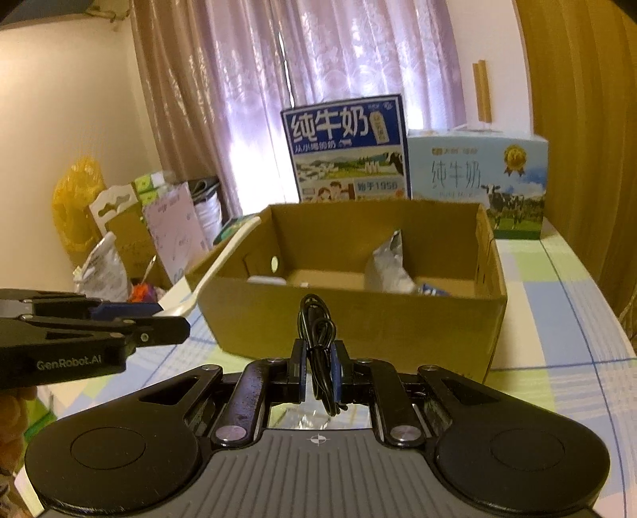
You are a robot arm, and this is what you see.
- At what distance from the camera does the checked tablecloth at (557, 315) appear? No need to be exact.
- 12 inches
- Is the cardboard box at (358, 331) in front of the spot at pixel (317, 461), as seen from the camera?
- No
- Give the depth of the spot at pixel (301, 77) relative to the camera. No need to be exact.
- 49 inches
